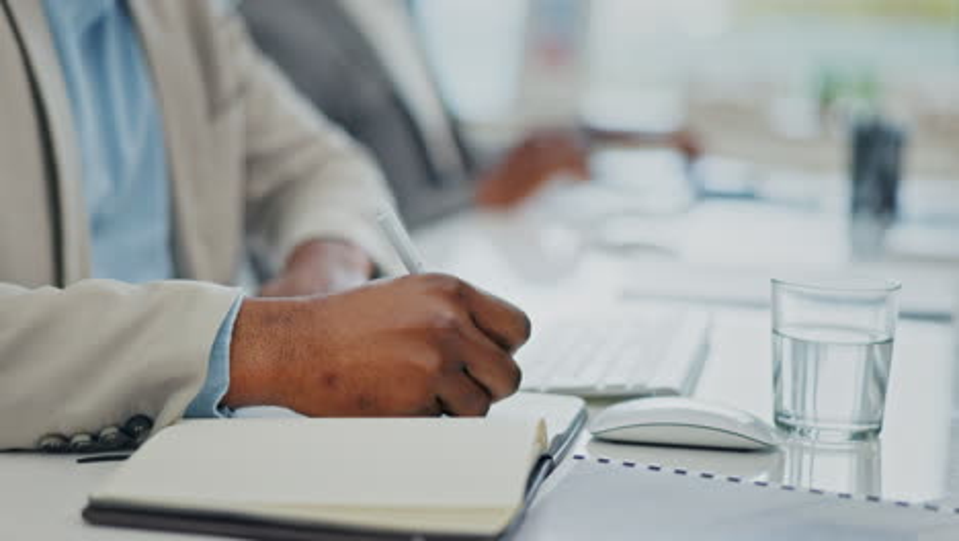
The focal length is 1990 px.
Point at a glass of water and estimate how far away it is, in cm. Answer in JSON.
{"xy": [832, 355], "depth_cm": 111.5}
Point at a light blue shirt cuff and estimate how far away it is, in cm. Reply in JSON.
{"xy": [216, 371], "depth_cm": 104.9}
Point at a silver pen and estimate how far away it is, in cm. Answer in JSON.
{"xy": [400, 240], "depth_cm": 113.3}
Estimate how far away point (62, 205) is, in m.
1.36
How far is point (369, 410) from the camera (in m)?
1.05
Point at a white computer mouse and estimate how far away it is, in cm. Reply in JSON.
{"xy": [683, 425], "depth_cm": 108.6}
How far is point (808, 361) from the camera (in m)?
1.12
